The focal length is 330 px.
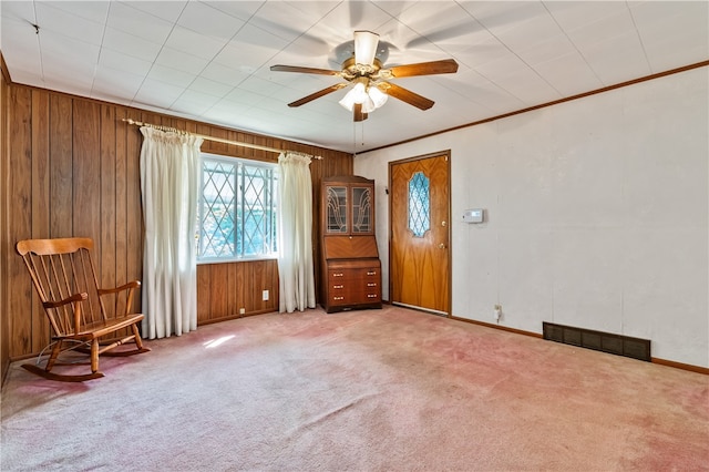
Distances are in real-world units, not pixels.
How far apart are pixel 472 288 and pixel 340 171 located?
8.82ft

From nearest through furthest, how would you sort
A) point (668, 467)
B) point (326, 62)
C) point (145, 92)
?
point (668, 467)
point (326, 62)
point (145, 92)

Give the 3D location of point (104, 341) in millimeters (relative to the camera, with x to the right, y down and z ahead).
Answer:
(-2328, 986, 3076)

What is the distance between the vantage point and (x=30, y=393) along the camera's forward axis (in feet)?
7.22

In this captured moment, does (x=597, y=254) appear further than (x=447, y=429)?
Yes

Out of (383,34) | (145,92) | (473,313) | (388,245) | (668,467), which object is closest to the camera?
(668,467)

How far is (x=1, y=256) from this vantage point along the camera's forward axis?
2.43m

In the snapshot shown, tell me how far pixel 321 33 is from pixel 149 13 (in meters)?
0.99

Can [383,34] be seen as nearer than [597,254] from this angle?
Yes

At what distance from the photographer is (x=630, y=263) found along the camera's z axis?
112 inches

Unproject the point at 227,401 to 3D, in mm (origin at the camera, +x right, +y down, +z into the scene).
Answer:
(-820, 1071, 2135)

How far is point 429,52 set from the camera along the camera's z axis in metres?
2.32

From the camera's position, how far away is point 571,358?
112 inches

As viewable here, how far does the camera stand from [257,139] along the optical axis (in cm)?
430

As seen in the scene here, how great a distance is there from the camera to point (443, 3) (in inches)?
71.6

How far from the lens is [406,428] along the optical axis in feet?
6.02

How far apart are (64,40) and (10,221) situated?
1550 mm

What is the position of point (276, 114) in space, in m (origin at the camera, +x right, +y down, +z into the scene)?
(-0.84, -1.30, 3.55)

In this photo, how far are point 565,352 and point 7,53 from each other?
494 centimetres

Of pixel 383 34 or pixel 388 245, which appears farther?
pixel 388 245

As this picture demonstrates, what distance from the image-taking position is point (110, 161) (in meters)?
3.21

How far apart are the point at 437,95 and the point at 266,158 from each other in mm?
2333

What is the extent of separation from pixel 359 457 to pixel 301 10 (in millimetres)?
2385
